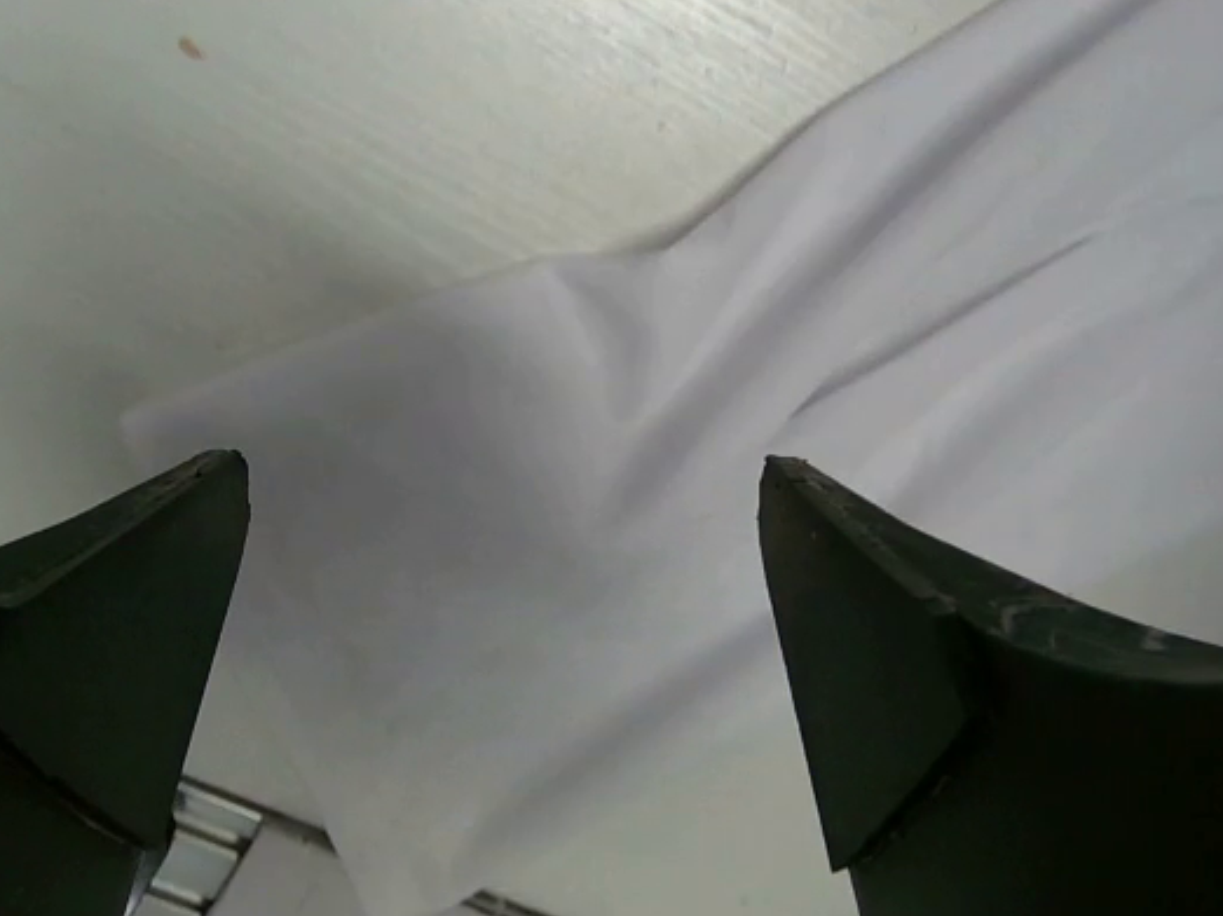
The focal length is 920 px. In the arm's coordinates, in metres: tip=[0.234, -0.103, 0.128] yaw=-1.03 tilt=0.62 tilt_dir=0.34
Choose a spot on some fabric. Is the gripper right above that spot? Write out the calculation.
Fabric: at (999, 294)
Where the gripper would land: (455, 319)
Offset right in the picture: about 0.162 m
Offset up in the picture: about 0.005 m
Picture right, in the arm's axes = (cos(yaw), sin(yaw)) = (cos(-1.03), sin(-1.03)) = (0.515, -0.857)
Picture up, in the arm's axes = (-sin(yaw), cos(yaw)) = (0.857, 0.515)
Move = offset right * picture right + offset up * picture up = 0.162 * (0.515, -0.857) + 0.005 * (0.857, 0.515) = (0.088, -0.136) m
New position = tip + move = (0.234, -0.103) + (0.088, -0.136) = (0.322, -0.239) m
Length of the move = sqrt(0.088^2 + (-0.136)^2) = 0.162 m
Lined up (within 0.02 m)? 0.162 >= 0.02, so no
